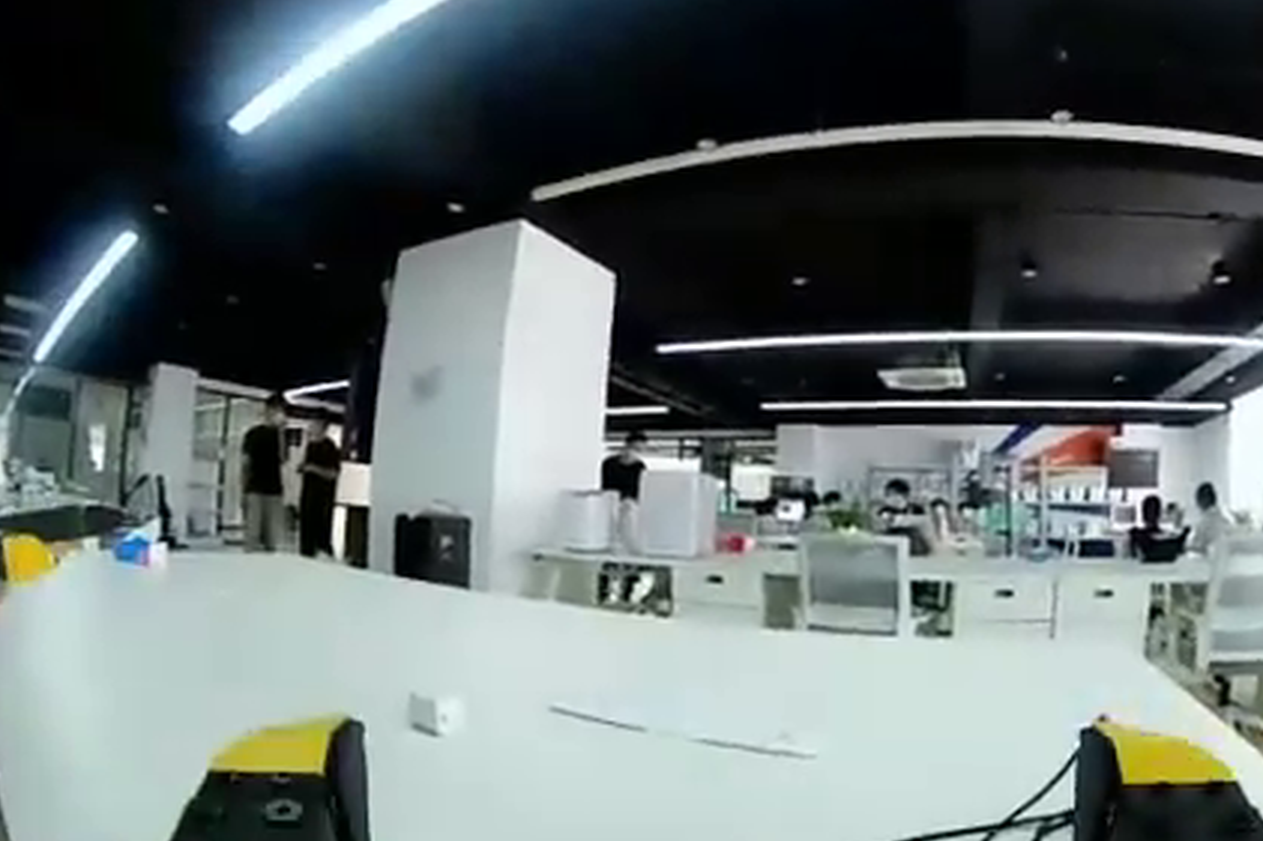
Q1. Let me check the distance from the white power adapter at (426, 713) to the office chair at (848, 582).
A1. 208.0 cm.

